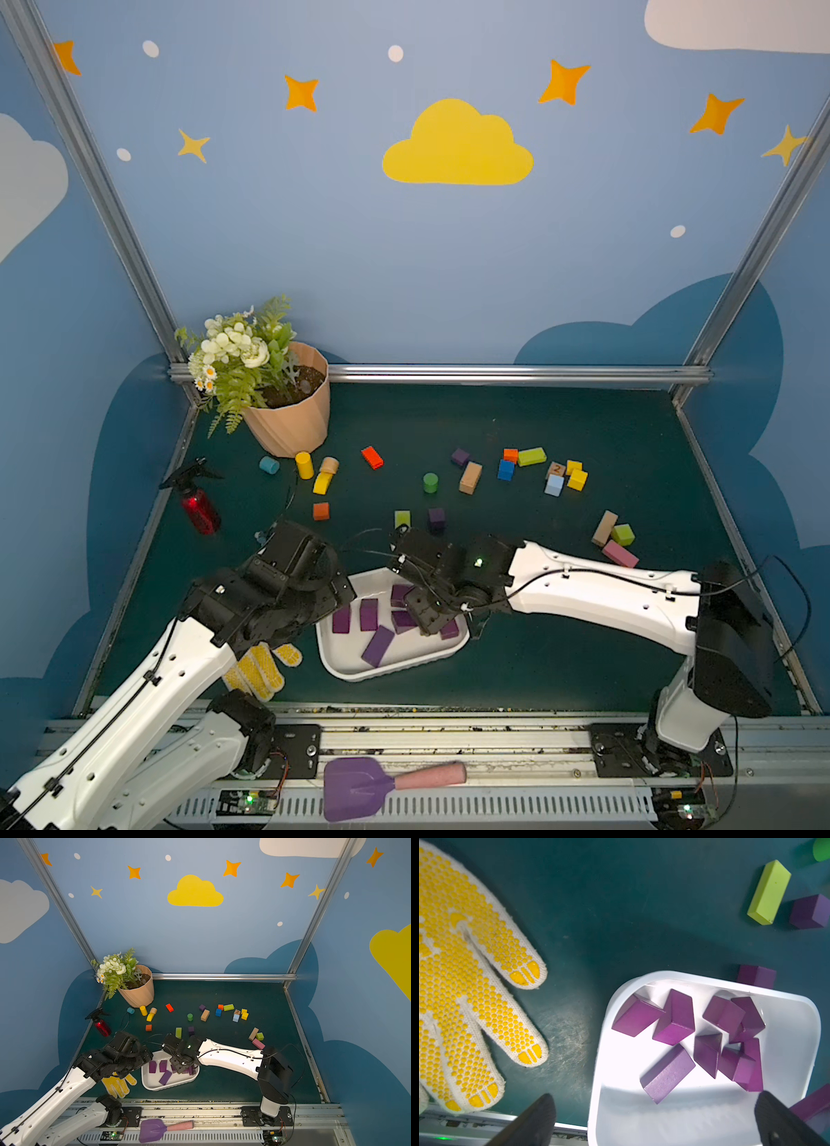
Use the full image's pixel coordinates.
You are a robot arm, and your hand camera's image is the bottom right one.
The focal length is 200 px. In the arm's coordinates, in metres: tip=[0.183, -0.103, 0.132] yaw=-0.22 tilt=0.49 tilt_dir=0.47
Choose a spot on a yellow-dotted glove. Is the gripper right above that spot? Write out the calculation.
Yellow-dotted glove: pixel (432, 962)
Going straight down, the gripper lands at: (612, 1021)
Gap right in the image ≈ -0.126 m
Gap up in the image ≈ 0.056 m
Image right, in the arm's axes = (cos(yaw), sin(yaw)) = (cos(-0.22), sin(-0.22)) = (0.976, -0.218)
Image up, in the arm's axes = (-sin(yaw), cos(yaw)) = (0.218, 0.976)
Move = gap right × image right + gap up × image up = -0.126 × (0.976, -0.218) + 0.056 × (0.218, 0.976) = (-0.111, 0.082) m
Target = tip + move = (0.183, -0.103) + (-0.111, 0.082) = (0.072, -0.021) m
Length of the move = √((-0.111)² + 0.082²) = 0.138 m
Lined up (within 0.02 m)? 0.138 ≥ 0.02, so no
